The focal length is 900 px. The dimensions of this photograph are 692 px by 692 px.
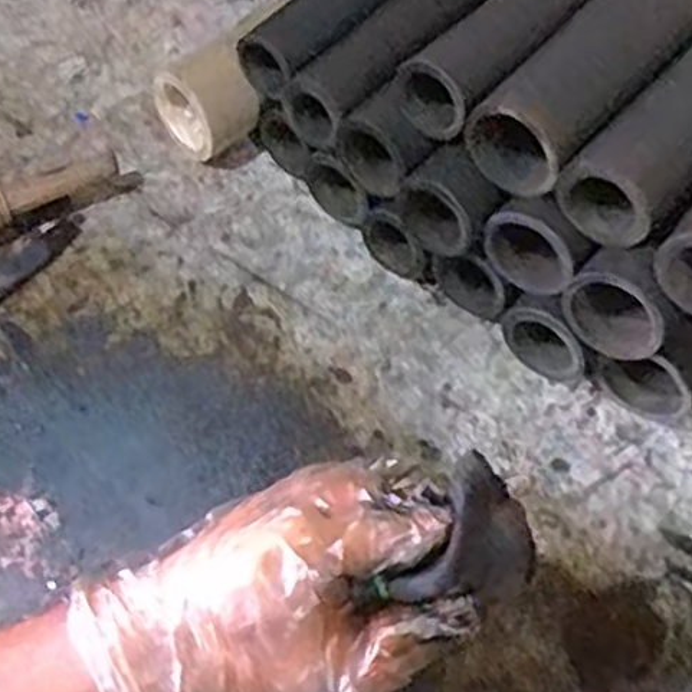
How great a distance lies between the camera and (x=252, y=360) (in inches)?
22.03

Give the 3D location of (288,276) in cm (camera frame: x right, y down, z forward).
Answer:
(-3.9, -4.6, 59.6)

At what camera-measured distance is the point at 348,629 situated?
0.383m

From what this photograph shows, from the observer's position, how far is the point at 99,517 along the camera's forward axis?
49.9 cm

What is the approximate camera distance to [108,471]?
513 mm

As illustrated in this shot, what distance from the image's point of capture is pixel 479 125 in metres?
0.504

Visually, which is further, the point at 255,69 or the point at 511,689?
the point at 255,69

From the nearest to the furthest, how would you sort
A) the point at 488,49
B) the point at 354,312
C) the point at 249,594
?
the point at 249,594
the point at 488,49
the point at 354,312

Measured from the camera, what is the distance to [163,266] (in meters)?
0.596

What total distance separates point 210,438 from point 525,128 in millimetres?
247

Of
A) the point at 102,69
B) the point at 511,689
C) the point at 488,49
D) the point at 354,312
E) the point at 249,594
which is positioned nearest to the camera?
the point at 249,594

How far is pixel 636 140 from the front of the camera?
493mm

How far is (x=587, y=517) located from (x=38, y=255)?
14.89 inches

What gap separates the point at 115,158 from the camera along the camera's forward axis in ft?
2.085

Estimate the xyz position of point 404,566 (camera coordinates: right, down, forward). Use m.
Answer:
(0.022, 0.088, 0.369)

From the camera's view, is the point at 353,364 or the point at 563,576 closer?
the point at 563,576

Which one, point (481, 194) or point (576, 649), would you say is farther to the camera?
point (481, 194)

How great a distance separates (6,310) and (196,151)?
18.5cm

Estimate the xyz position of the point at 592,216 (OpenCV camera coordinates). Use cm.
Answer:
(12.9, -6.9, 49.9)

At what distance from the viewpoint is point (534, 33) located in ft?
1.715

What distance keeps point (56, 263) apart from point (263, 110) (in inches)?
7.23

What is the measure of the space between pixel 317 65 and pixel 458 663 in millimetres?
367

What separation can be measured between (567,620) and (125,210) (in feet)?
1.255
